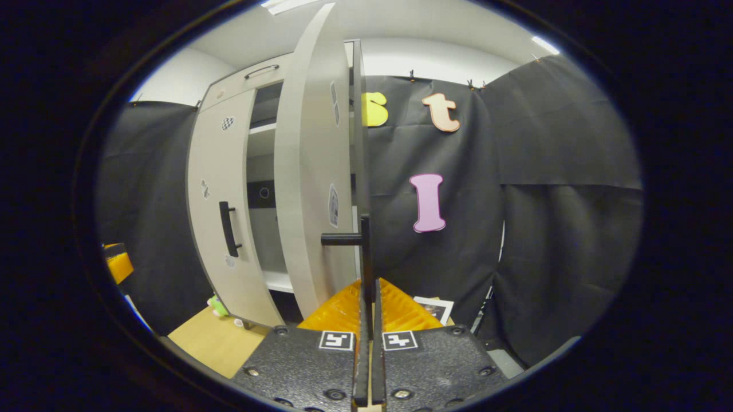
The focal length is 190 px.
distance camera to pixel (x=280, y=111): 80 mm
pixel (x=417, y=240) depth (from camera): 876 mm
depth of pixel (x=270, y=271): 535 mm
pixel (x=280, y=111) distance from pixel (x=475, y=135): 1020 mm
pixel (x=479, y=117) distance to camera: 766 mm
pixel (x=497, y=308) depth value: 819 mm
pixel (x=475, y=135) depth (from camera): 788 mm
